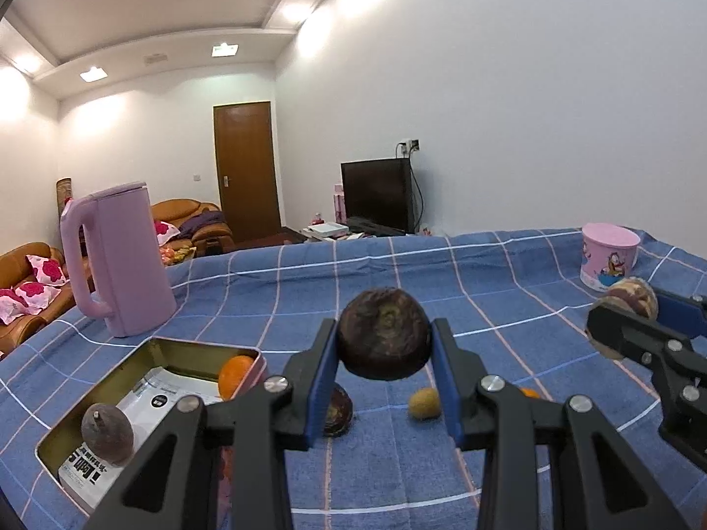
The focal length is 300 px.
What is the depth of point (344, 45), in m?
2.101
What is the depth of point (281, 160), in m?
4.033
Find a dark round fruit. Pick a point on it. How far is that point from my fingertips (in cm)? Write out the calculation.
Where the fingertips would meet: pixel (383, 329), depth ≈ 13.1 cm
Dark round fruit: pixel (383, 339), depth ≈ 10.8 cm
Forward = object depth - fingertip depth = 10.8 - 13.1 = -2.3 cm
Right of the fingertips ≈ 0.0 cm
Down from the fingertips ≈ -0.2 cm
Total distance = √(forward² + right² + down²) = √((-2.3)² + 0.0² + (-0.2)²) = 2.3 cm
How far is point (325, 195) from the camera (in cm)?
298.3
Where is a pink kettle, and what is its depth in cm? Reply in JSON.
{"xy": [135, 300], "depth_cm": 31.9}
